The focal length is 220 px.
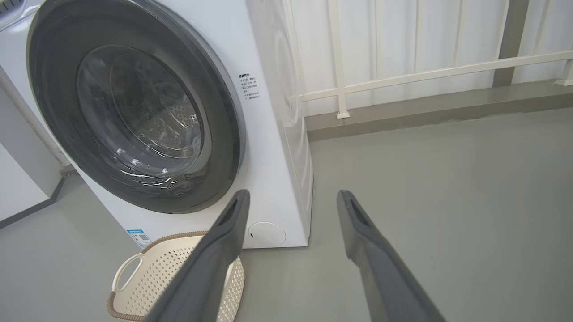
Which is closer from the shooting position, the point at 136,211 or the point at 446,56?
the point at 136,211

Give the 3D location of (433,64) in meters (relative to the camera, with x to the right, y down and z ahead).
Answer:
(0.756, -0.486, 1.108)

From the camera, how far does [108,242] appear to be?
0.870 meters

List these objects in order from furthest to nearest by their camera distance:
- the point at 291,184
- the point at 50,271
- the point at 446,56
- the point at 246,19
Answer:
the point at 446,56, the point at 50,271, the point at 291,184, the point at 246,19

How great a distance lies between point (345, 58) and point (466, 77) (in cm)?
68.4

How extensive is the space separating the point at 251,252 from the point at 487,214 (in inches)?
26.54

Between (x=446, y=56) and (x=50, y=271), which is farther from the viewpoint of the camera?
(x=446, y=56)

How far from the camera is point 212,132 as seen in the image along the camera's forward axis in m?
0.431

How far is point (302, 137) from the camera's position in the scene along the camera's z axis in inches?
28.58

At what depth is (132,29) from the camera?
35.5 centimetres

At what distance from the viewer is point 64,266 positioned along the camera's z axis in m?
0.800

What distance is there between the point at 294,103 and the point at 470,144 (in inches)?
31.32

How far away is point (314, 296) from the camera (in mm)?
511

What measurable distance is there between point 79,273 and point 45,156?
48.65 inches

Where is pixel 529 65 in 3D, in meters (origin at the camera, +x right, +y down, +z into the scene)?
(1.262, -0.482, 1.071)

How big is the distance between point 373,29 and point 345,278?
3.571ft

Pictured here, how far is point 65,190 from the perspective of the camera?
1.461m

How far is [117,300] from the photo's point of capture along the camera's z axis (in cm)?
47.8

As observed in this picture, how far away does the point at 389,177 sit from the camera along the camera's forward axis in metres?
0.829

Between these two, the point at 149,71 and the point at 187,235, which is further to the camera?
the point at 187,235

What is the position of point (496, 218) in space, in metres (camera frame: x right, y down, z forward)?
(0.566, 0.158, 0.570)

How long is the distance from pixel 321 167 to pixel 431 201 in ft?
1.449

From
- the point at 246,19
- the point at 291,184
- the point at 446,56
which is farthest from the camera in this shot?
the point at 446,56
